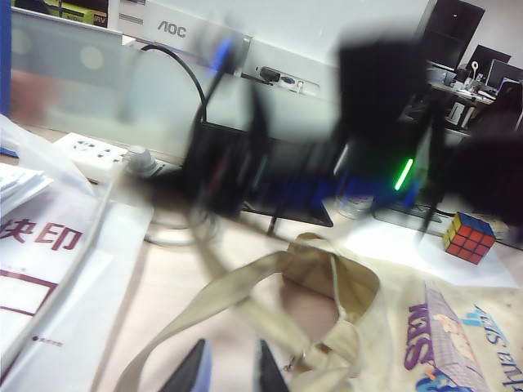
(1) Horizontal alignment with the bag near (398, 338) requires moving which way, left or right?
Solution: Right.
(2) How far must the end effector move forward until its tips are level with the bag near (398, 338)? Roughly is fine.
Solution: 21 centimetres.
